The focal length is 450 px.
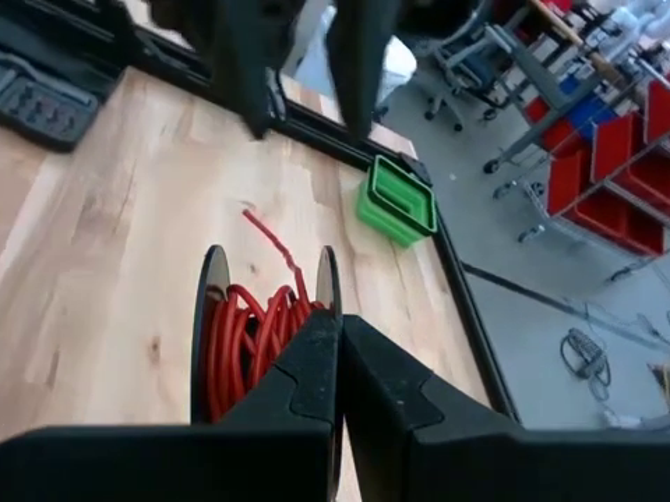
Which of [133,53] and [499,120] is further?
[499,120]

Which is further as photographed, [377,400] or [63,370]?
[63,370]

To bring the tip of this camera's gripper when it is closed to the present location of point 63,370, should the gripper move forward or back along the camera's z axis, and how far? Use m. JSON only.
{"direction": "forward", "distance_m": 0.193}

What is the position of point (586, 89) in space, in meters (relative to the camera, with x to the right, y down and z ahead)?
(1.638, -1.055, 3.104)

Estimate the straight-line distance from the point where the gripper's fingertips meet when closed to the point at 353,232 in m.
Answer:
0.512

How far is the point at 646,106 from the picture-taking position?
2.709 meters

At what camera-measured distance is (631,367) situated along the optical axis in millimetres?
2846

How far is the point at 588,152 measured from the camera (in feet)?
9.727

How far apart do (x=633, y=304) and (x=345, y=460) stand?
384.7cm

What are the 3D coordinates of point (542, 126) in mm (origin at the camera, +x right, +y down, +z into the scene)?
(1437, -873, 3293)

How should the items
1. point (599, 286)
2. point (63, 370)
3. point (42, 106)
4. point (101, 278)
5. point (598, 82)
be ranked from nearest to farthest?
point (63, 370)
point (101, 278)
point (42, 106)
point (598, 82)
point (599, 286)

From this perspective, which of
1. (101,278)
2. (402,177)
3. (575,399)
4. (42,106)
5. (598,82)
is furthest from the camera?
(598,82)

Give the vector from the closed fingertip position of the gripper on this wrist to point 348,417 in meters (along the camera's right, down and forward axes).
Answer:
(0.002, 0.014, -0.019)

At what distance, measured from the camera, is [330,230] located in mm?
589

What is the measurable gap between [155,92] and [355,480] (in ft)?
1.615

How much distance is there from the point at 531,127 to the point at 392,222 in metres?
3.126

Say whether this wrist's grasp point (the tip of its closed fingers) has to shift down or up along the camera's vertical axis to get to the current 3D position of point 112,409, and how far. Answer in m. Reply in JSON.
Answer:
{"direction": "down", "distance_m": 0.093}

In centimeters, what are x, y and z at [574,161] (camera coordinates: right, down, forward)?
(152.5, -57.7, 303.7)

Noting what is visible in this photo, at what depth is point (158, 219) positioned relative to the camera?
433 mm

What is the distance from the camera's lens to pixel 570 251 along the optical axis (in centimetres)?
347.0

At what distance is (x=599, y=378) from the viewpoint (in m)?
2.520

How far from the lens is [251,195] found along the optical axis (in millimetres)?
538

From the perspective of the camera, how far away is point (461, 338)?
614mm

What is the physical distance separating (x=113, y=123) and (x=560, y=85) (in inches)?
140.01

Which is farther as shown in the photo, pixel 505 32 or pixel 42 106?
pixel 505 32

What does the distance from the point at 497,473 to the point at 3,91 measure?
0.502m

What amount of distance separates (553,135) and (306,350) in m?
3.601
